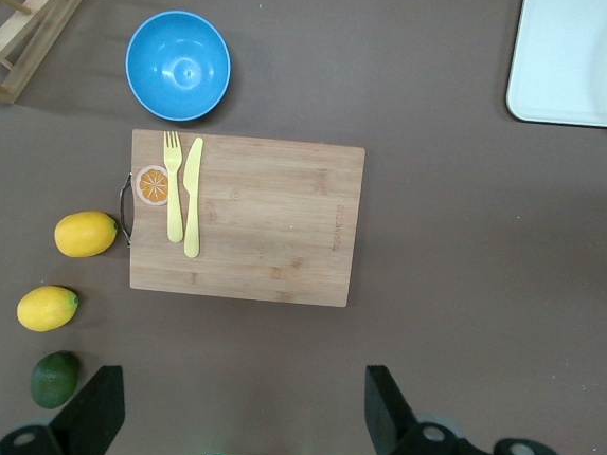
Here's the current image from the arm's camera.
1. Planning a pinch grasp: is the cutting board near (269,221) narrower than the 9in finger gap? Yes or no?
no
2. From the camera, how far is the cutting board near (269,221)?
0.596m
